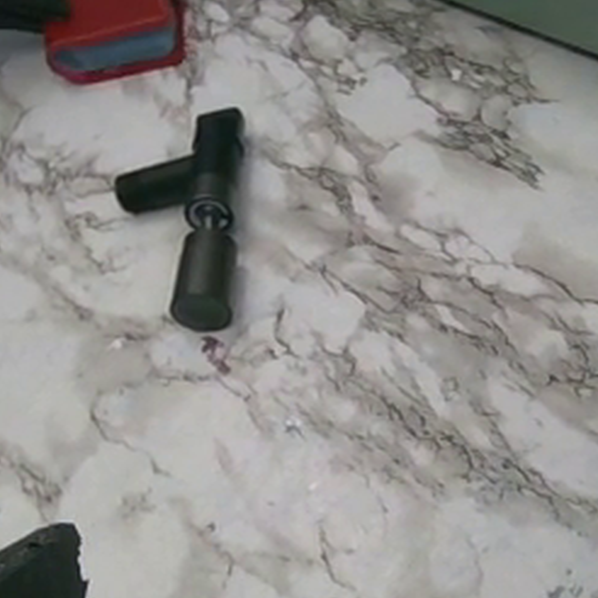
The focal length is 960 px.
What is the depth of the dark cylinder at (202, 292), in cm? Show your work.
Actual size ≈ 4.7 cm
Edges: (200, 331), (207, 229)
Size in pixels = √((207 - 200)² + (331 - 229)²) = 102 px
Distance = focal length × actual size / size in pixels = 960 × 4.7 / 102 = 44.2 cm
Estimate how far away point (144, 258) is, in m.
0.47
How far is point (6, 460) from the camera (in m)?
0.43
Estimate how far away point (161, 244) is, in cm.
47.4
